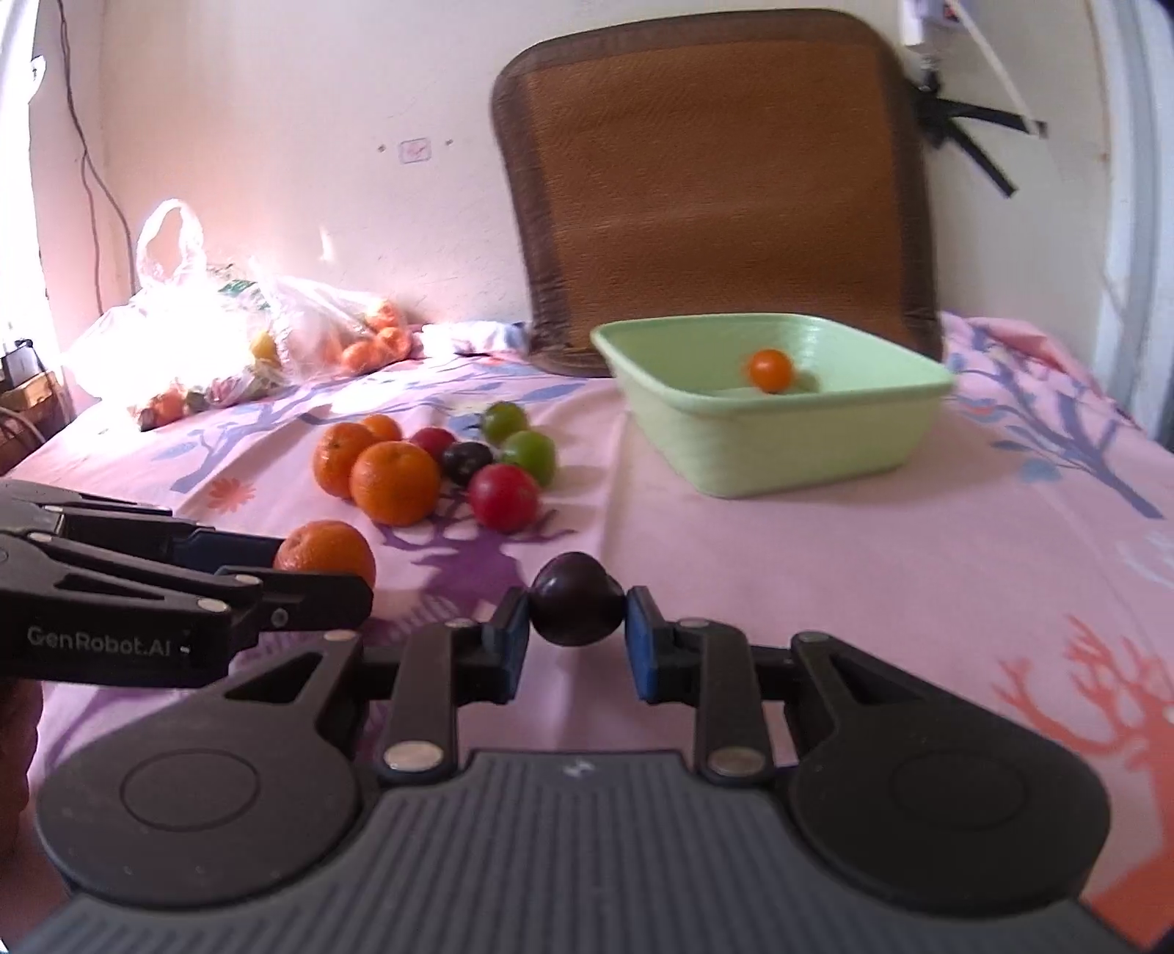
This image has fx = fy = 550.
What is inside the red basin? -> The basin is light green, not red, and it has a small orange fruit in it.
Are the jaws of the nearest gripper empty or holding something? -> Holding something
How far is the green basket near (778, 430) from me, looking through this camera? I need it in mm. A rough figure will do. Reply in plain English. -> In this image, the depth of the green basket near (778, 430) is roughly 213 mm.
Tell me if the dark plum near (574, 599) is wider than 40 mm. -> No.
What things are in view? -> Two black grippers, assorted small round fruits, a green basin, plastic bags, a brown woven panel and a pink patterned cloth are in view.
